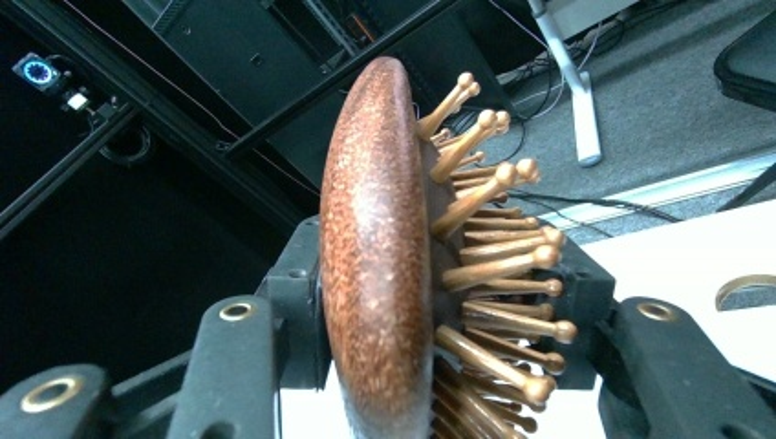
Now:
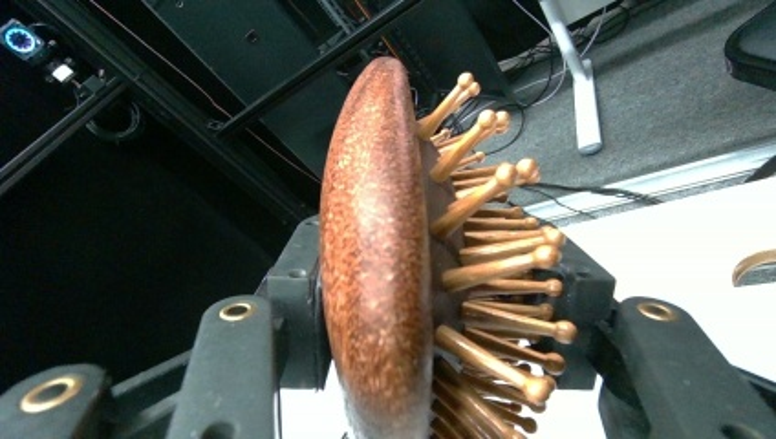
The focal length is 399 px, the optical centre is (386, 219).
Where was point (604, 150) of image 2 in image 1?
[604, 162]
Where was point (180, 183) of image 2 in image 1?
[189, 204]
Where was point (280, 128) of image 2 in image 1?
[286, 147]
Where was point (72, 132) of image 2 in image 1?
[87, 158]
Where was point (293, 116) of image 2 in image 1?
[298, 135]
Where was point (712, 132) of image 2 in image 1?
[709, 143]
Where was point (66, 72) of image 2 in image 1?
[81, 100]
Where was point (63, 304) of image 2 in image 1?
[79, 325]
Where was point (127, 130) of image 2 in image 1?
[138, 154]
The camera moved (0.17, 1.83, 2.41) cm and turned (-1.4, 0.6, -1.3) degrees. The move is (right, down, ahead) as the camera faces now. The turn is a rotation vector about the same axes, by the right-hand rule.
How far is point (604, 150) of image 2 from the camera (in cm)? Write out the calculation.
Match in image 1: (604, 162)
Lens distortion: small
Without the rotation = (604, 162) rotated by (1.4, -0.6, 1.3) degrees = (601, 157)
Disparity in y = 157 - 150 = 7 px, too small to triangulate
Depth ≈ 119.1 cm
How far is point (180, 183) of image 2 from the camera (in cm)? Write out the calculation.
Match in image 1: (189, 204)
Lens distortion: small
Without the rotation = (189, 204) rotated by (1.4, -0.6, 1.3) degrees = (184, 190)
Disparity in y = 190 - 183 = 7 px, too small to triangulate
Depth ≈ 128.6 cm
